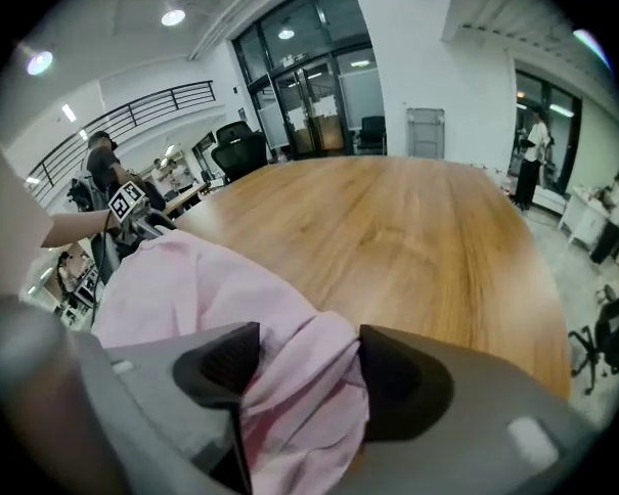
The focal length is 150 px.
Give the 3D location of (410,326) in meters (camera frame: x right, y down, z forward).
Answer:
(0.083, 0.064, 0.104)

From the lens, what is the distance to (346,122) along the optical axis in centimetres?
287.8

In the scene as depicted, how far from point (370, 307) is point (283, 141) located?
16.543 feet

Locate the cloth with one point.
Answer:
(183,284)

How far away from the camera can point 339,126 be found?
3016 millimetres

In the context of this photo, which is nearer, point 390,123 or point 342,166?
point 342,166

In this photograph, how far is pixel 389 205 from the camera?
0.791 ft

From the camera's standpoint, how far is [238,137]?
111.4 cm

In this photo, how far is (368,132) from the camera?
2648 mm

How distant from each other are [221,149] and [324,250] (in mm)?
1510

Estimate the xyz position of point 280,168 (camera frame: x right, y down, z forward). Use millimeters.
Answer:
(-132, -370, 667)

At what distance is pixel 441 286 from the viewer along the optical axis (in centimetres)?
12.0

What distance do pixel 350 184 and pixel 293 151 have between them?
4566mm

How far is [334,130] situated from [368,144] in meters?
1.03

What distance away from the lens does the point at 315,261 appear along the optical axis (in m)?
0.18

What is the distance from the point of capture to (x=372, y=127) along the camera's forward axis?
8.356ft

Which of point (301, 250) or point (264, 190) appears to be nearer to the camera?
point (301, 250)

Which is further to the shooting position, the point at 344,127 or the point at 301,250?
the point at 344,127
